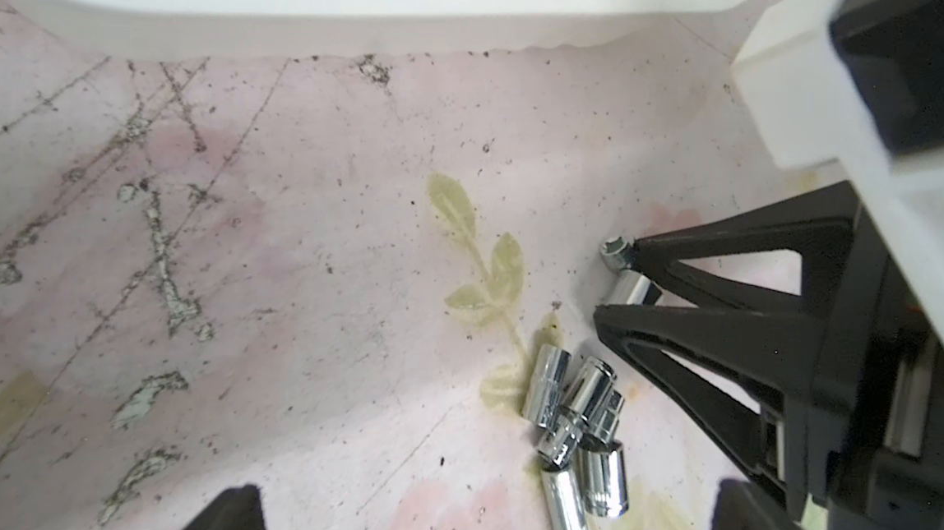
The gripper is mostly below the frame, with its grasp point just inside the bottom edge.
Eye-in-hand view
| the loose sockets near (x=565, y=442) from gripper fingertips | 11.3cm. |
